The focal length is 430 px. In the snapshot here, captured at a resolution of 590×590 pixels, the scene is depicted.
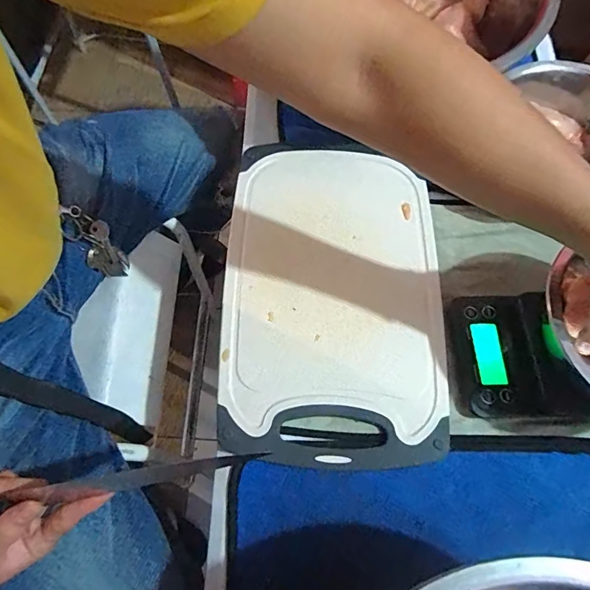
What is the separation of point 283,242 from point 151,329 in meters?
0.216

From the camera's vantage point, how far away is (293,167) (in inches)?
21.17

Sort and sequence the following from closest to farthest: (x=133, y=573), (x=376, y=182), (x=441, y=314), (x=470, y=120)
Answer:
(x=470, y=120)
(x=133, y=573)
(x=441, y=314)
(x=376, y=182)

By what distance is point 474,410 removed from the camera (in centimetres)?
43.3

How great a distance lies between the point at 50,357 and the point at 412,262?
16.27 inches

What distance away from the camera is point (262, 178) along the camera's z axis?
53.1 cm

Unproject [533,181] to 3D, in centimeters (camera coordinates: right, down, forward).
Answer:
(15.4, -7.3, 28.9)

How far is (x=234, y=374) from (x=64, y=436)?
0.588 feet

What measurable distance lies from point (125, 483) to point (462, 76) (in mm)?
462

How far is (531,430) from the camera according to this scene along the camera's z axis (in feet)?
1.407

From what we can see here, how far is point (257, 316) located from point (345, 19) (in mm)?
292

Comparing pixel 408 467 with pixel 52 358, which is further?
pixel 52 358

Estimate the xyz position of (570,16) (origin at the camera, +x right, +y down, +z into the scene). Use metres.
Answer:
(0.587, -0.596, 0.973)

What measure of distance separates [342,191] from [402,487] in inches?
13.18

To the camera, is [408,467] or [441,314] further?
[441,314]

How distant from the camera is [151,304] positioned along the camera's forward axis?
0.572m

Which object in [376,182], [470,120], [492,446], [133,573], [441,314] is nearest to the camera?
[470,120]

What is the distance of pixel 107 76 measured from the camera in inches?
53.37

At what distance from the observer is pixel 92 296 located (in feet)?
1.718

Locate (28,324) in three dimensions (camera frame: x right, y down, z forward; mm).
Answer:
(-263, 30, 409)

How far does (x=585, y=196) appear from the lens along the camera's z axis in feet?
0.953

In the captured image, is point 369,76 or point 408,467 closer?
point 369,76

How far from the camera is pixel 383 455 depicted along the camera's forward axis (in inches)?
16.14
